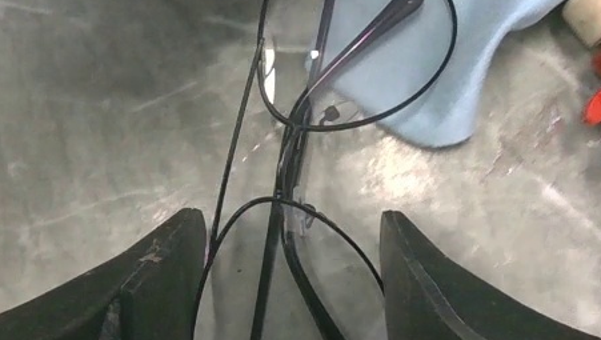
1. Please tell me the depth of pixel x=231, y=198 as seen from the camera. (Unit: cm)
Around 16.3 centimeters.
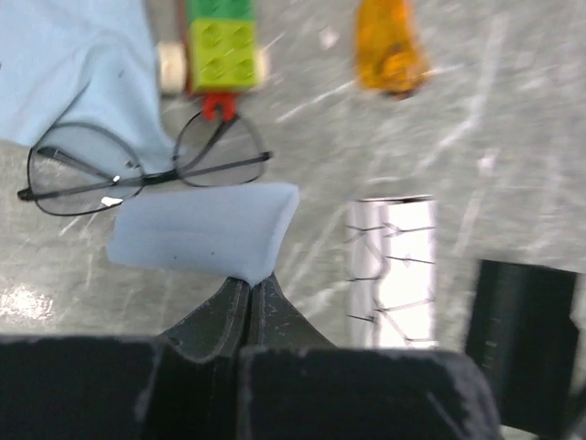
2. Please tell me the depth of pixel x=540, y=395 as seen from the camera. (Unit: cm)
Around 35.8 centimeters.
